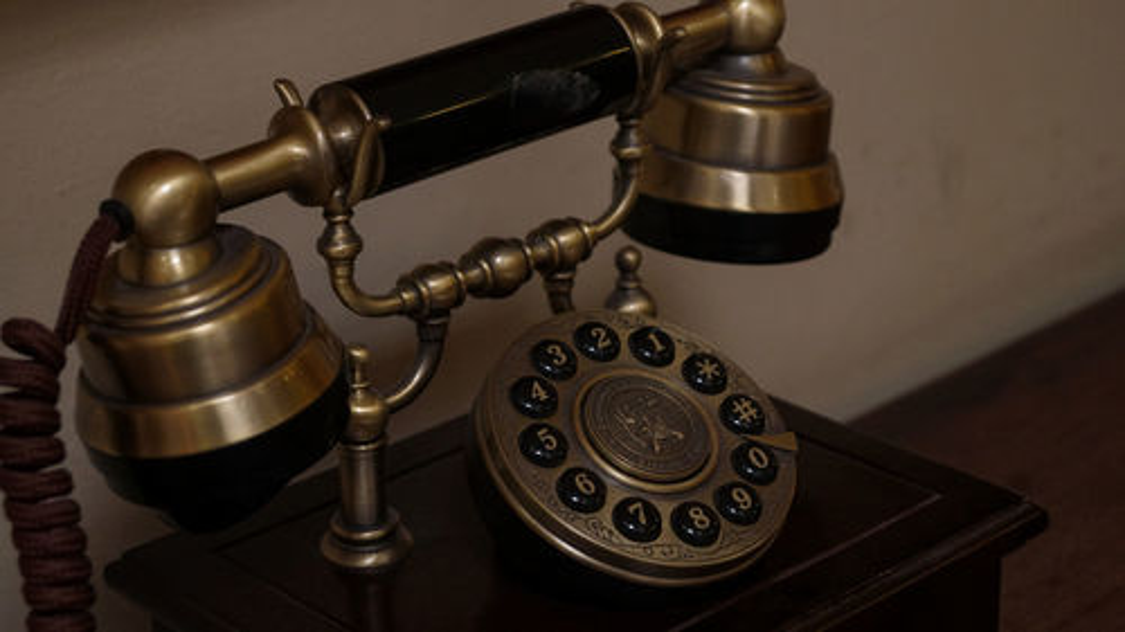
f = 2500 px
Between the spot at pixel (516, 482) and the circular dial center medallion @ (644, 428), the distance is four centimetres.
The z-distance from the camera to the circular dial center medallion @ (644, 428) is sixty centimetres.
Seen from the camera, the spot at pixel (633, 43) lies at a depth of sixty-one centimetres.
The camera's distance to the spot at pixel (194, 417) comes out to fifty-two centimetres.
